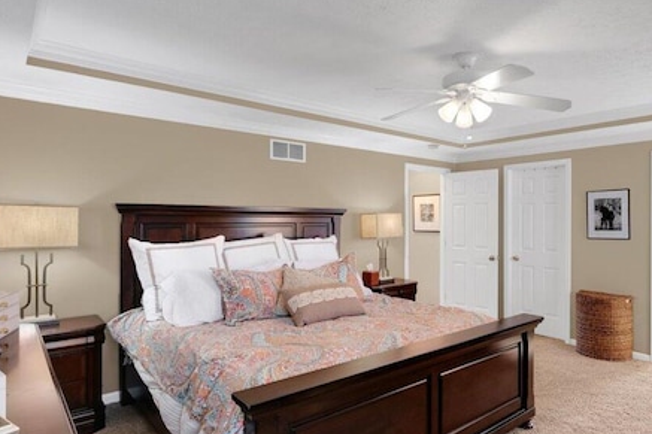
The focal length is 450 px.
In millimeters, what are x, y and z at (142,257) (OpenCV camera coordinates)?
(-1307, 293, 3398)

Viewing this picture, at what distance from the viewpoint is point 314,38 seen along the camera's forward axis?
9.22 feet

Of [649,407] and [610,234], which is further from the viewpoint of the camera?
[610,234]

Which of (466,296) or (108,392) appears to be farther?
(466,296)

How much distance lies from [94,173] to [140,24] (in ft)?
4.58

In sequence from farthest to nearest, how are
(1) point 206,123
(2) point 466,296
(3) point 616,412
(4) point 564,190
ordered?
(2) point 466,296
(4) point 564,190
(1) point 206,123
(3) point 616,412

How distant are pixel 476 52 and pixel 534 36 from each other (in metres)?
0.37

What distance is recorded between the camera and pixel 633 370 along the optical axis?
13.4 feet

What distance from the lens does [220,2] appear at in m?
2.42

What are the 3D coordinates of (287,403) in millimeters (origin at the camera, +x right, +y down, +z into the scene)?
(-149, 752, 1827)

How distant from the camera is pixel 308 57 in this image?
3.13 metres

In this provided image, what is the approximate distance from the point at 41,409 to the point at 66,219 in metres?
2.11

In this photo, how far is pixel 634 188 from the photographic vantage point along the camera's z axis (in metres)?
4.48

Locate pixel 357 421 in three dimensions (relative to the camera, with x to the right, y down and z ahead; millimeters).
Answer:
(154, 963, 2101)

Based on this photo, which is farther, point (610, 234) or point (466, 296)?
point (466, 296)

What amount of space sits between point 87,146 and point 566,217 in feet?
15.9

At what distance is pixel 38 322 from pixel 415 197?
5.19m

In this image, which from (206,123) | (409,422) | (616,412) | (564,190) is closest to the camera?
(409,422)

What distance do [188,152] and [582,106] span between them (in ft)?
12.0

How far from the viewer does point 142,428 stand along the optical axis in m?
3.22

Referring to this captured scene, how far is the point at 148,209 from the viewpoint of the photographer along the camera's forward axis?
3.74 m

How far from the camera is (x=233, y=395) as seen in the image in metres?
1.80

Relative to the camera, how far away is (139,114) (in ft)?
12.5
